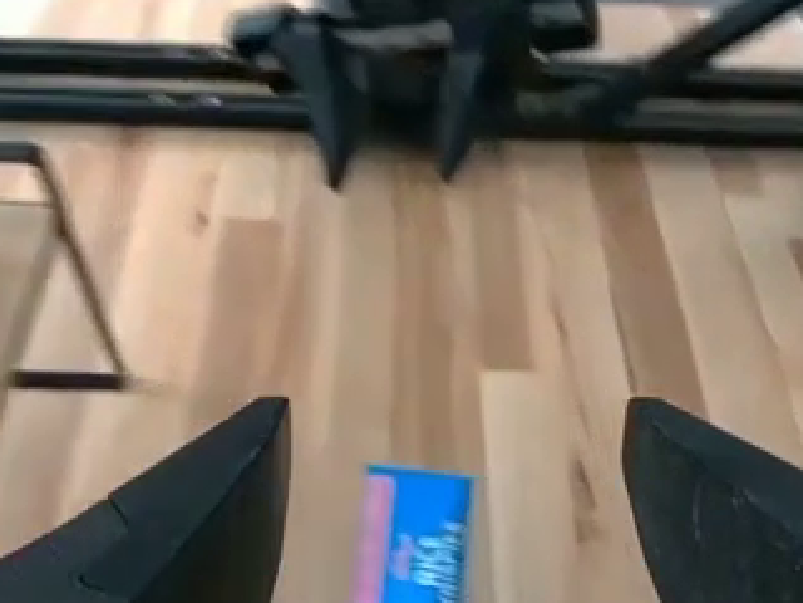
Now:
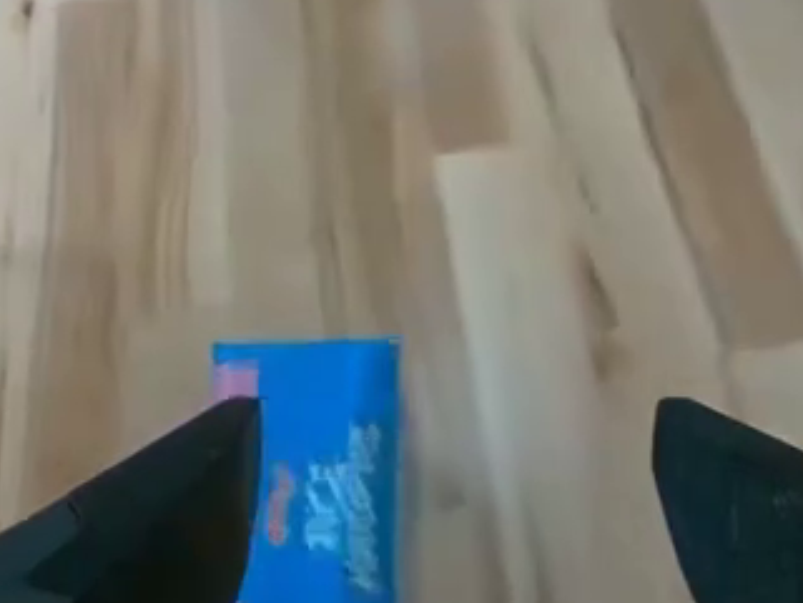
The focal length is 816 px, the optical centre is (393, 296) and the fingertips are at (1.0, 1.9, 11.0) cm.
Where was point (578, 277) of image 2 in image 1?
[571, 471]
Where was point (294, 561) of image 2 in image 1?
[409, 592]
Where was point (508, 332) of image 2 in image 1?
[518, 502]
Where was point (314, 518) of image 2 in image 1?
[420, 567]
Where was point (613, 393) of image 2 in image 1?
[589, 554]
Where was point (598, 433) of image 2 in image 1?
[575, 582]
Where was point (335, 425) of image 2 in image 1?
[437, 517]
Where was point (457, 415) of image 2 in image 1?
[477, 555]
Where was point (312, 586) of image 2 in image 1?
out of view
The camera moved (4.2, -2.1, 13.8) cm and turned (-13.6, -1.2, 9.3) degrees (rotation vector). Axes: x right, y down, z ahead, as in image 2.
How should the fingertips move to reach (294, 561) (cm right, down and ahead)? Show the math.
Match in image 1: (409, 592)
Lens distortion: small
Corrected for the turn = (409, 592) rotated by (13.6, 1.2, -9.3) degrees = (455, 380)
Shift in y = 380 - 561 = -181 px
Pixels from centre = 380 - 296 = 84 px
Depth = (focal length × move down - pixels from centre × move ahead) / shift = (816 × (-2.1) - 84 × 13.8) / (-181) = (-1713.6 - 1159.2) / (-181) = -2872.8 / (-181) = 15.9 cm
Right of the camera = (x - centre x) × depth / focal length = (294 - 393) × 15.9 / 816 = -1.9 cm
Down from the camera = (y - centre y) × depth / focal length = (561 - 296) × 15.9 / 816 = 5.2 cm
From the fingertips = (right, down, depth) - fingertips = (-1.9, 5.2, 15.9) - (1.0, 1.9, 11.0) = (-2.9, 3.3, 4.9) cm
Would the fingertips close on that exact spot? no
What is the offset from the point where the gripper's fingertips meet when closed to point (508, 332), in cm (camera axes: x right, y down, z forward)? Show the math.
Match in image 1: (518, 502)
Lens distortion: small
Corrected for the turn = (518, 502) rotated by (13.6, 1.2, -9.3) degrees = (547, 282)
Shift in y = 282 - 332 = -50 px
Pixels from centre = 282 - 296 = -14 px
Depth = (focal length × move down - pixels from centre × move ahead) / shift = (816 × (-2.1) - (-14) × 13.8) / (-50) = (-1713.6 - (-193.2)) / (-50) = -1520.4 / (-50) = 30.4 cm
Right of the camera = (x - centre x) × depth / focal length = (508 - 393) × 30.4 / 816 = 4.3 cm
Down from the camera = (y - centre y) × depth / focal length = (332 - 296) × 30.4 / 816 = 1.3 cm
From the fingertips = (right, down, depth) - fingertips = (4.3, 1.3, 30.4) - (1.0, 1.9, 11.0) = (3.3, -0.6, 19.4) cm
Would the fingertips close on that exact spot? no
